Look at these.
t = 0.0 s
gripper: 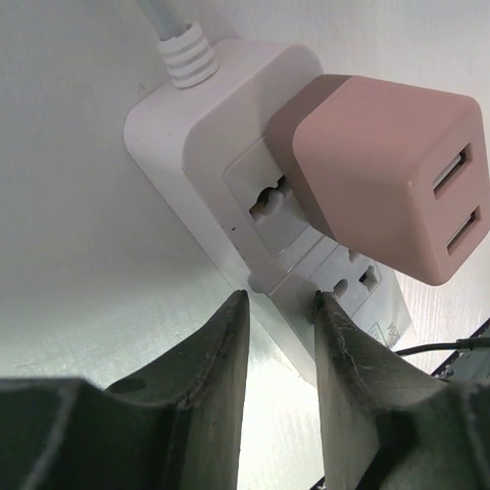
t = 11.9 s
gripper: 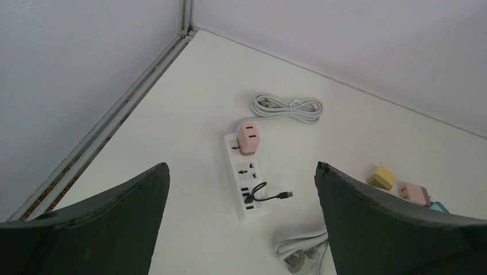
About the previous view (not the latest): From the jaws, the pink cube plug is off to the right as seen in the photo.
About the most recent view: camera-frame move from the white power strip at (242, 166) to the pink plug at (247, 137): 0.009 m to the right, 0.050 m up and 0.016 m back
